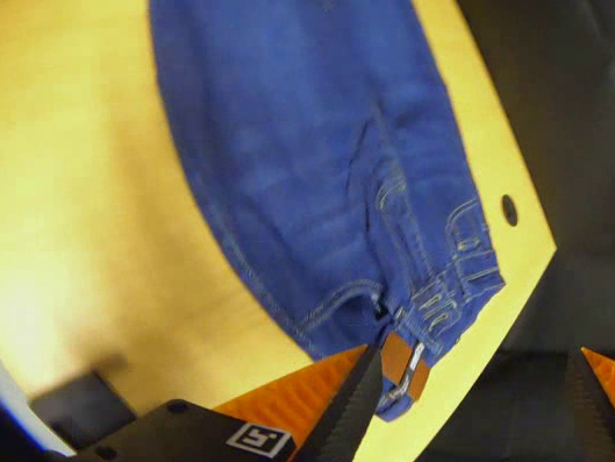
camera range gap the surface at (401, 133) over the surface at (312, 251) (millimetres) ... 91
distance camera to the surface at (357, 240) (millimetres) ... 307
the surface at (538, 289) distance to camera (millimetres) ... 610
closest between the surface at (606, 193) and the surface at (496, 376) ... surface at (606, 193)
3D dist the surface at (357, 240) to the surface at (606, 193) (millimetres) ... 434
